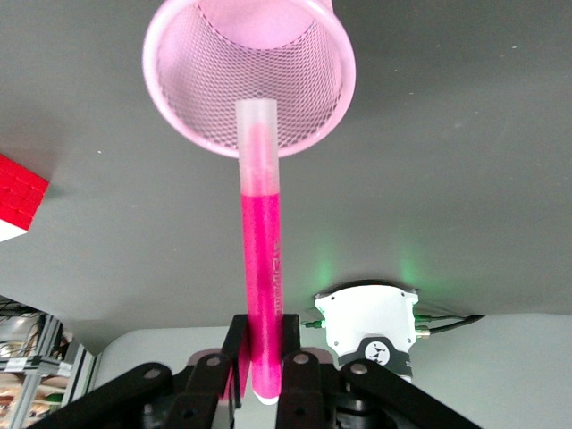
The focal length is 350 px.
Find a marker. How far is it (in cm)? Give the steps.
Pixel: (260, 241)
Edges: (255, 99), (267, 403)
Size in the image = √((267 - 255)² + (403 - 99)²) = 304 px
Actual size ≈ 13.0 cm
Distance = focal length × actual size / size in the image = 350 × 13.0 / 304 = 15.0 cm
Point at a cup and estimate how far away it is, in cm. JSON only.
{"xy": [180, 88], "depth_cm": 16.8}
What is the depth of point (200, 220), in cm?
42.2
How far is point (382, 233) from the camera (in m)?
0.452
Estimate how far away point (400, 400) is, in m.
0.094
